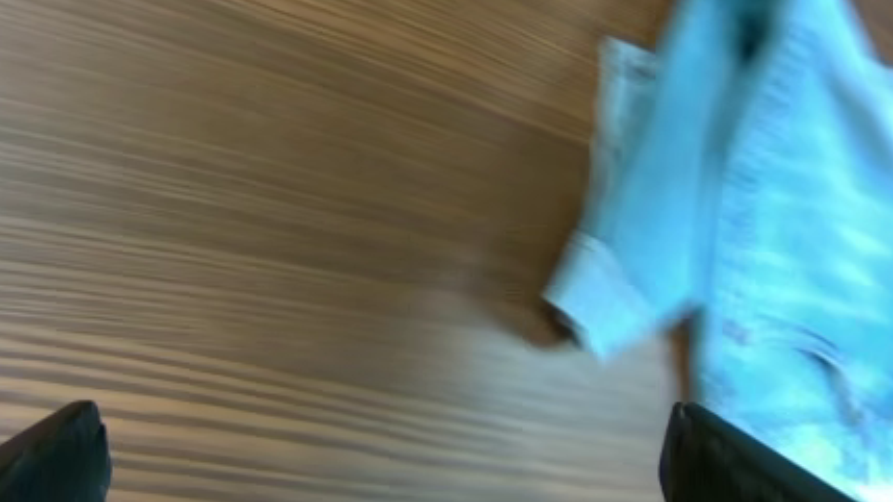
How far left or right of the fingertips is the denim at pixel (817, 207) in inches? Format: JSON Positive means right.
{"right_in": 8.6}

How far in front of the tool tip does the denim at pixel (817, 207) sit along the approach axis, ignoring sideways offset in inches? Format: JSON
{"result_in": 9.3}

